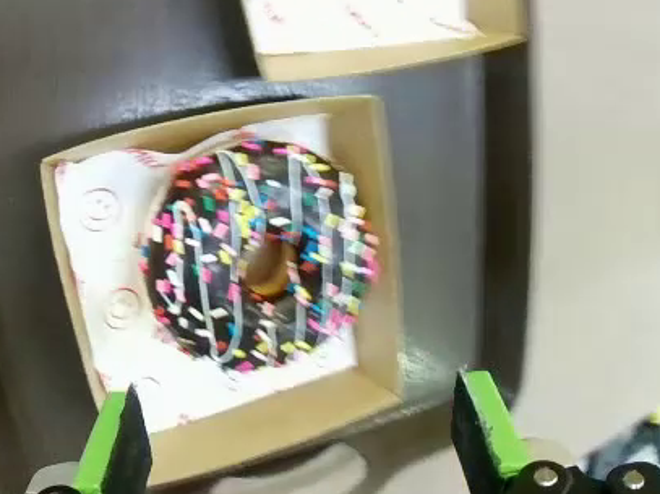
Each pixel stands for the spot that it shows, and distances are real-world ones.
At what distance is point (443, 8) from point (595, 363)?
284mm

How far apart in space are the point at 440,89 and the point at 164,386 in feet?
0.636

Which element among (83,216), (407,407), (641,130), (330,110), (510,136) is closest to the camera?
(83,216)

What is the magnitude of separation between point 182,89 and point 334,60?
6.4 cm

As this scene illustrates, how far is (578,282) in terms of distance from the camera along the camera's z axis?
36.7 centimetres

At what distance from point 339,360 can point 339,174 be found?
4.00 inches

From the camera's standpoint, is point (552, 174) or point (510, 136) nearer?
point (510, 136)

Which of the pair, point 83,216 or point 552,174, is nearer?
point 83,216

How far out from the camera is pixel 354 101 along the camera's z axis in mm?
227

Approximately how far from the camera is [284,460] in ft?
0.974

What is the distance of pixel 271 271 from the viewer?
9.18 inches

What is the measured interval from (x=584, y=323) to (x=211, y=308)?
281 millimetres

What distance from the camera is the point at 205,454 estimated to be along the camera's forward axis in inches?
9.66

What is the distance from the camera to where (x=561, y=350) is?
0.379 meters

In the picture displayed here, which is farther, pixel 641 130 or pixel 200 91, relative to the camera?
pixel 641 130

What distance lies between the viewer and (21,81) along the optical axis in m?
0.202

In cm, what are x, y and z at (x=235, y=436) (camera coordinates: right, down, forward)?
(-4.2, 8.6, 25.4)

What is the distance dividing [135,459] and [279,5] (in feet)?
0.609

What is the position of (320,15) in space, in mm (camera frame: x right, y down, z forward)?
(-3, -99, 238)

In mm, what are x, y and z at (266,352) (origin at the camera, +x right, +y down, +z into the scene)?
(-24, 41, 226)

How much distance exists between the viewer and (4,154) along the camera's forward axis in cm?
20.6

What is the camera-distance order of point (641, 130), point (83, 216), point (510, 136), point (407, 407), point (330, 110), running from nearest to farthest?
point (83, 216)
point (330, 110)
point (510, 136)
point (407, 407)
point (641, 130)

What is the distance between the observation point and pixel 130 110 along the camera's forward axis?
224 mm
